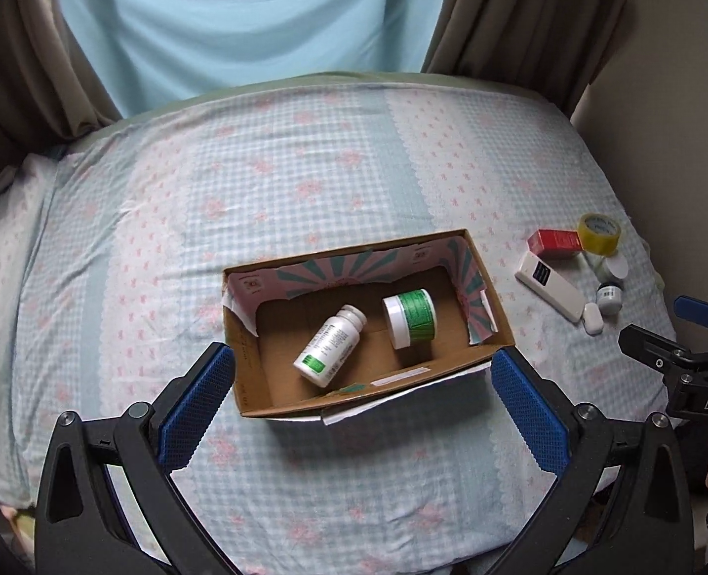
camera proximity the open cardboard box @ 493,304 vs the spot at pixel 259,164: the open cardboard box @ 493,304
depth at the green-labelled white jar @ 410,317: 348 mm
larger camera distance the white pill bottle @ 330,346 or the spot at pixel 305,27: the spot at pixel 305,27
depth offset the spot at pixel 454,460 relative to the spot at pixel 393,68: -414 mm
